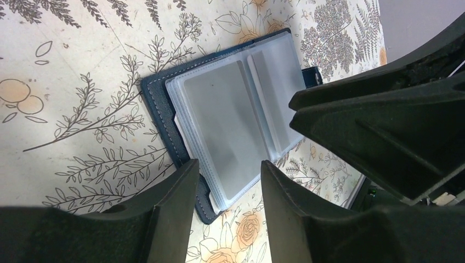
left/right distance from the fingertips to the dark blue cover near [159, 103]
Answer in a sentence.
=> My estimate is 4.0 centimeters to the left.
How far does the hand have to reach forward to get level with the dark blue cover? Tell me briefly.
=> About 1.8 centimeters along the axis.
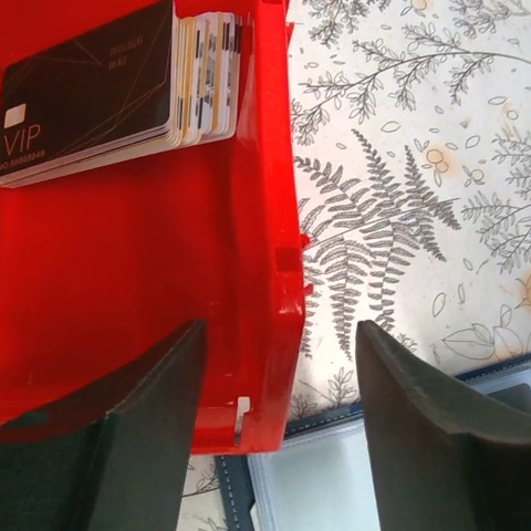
left/right distance from the fingertips to the dark card
Answer in a sentence.
=> My estimate is 7.3 centimeters to the left.
How far does the hand have to reach forward to get level with the dark card? Tell me briefly.
=> About 7.9 centimeters along the axis.
